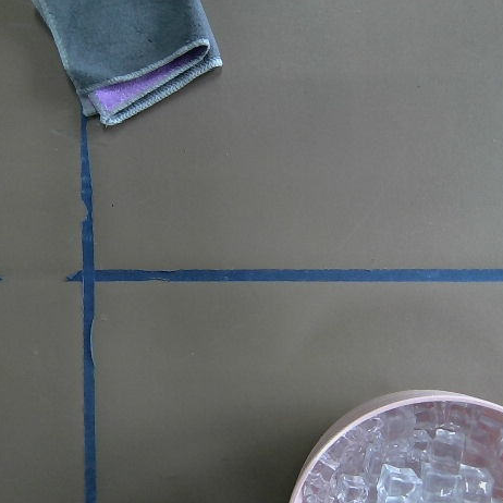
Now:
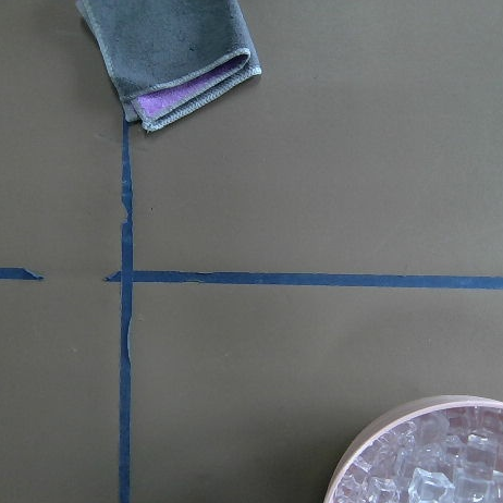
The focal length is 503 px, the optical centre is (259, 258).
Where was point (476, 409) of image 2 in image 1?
[443, 404]
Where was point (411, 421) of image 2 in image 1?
[377, 417]
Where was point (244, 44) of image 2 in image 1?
[203, 34]
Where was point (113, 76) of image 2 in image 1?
[69, 69]
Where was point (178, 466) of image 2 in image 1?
[145, 469]
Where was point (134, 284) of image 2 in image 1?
[96, 284]
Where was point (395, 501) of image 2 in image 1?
[364, 498]
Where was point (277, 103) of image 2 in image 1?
[239, 96]
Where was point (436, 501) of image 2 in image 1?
[404, 497]
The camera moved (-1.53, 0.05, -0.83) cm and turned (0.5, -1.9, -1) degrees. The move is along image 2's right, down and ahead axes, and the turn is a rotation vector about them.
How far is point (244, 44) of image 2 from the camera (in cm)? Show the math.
Match in image 1: (203, 34)
Lens distortion: small
Without the rotation = (203, 34) rotated by (-0.5, 1.9, 1) degrees = (224, 39)
Parallax in x = 224 − 244 = -20 px
Pixels from centre = 224 − 259 = -35 px
Depth = (focal length × move right − pixels from centre × move ahead) / parallax = (503 × (-1.53) − (-35) × (-0.83)) / (-20) = (-769.59 − 29.05) / (-20) = -798.64 / (-20) = 39.9 cm
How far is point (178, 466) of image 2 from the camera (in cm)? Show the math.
Match in image 1: (145, 469)
Lens distortion: small
Without the rotation = (145, 469) rotated by (-0.5, 1.9, 1) degrees = (158, 471)
Parallax in x = 158 − 178 = -20 px
Pixels from centre = 158 − 259 = -101 px
Depth = (focal length × move right − pixels from centre × move ahead) / parallax = (503 × (-1.53) − (-101) × (-0.83)) / (-20) = (-769.59 − 83.83) / (-20) = -853.42 / (-20) = 42.7 cm
